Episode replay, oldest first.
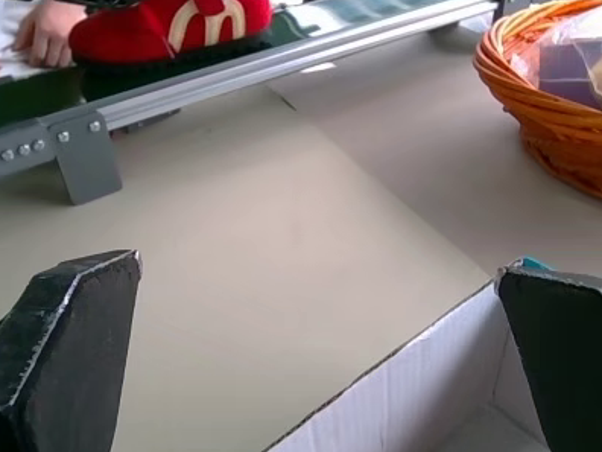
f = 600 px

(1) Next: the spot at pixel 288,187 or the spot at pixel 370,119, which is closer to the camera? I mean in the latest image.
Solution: the spot at pixel 288,187
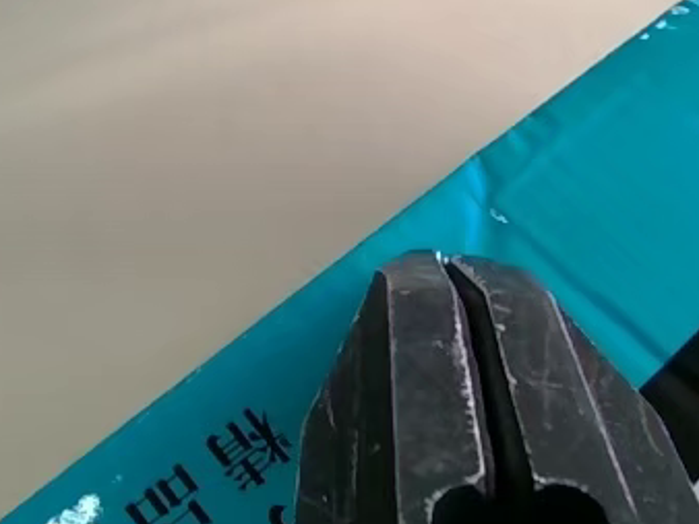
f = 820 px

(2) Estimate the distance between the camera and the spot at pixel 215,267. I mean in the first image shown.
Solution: about 364mm
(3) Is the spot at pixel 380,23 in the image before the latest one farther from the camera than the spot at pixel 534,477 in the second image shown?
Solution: yes
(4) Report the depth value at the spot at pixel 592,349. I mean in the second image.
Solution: about 75mm
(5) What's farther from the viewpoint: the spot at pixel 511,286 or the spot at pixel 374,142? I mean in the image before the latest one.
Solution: the spot at pixel 374,142
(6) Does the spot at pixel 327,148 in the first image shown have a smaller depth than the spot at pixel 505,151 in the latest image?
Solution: no
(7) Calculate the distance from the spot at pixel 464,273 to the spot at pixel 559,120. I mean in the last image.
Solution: about 44mm
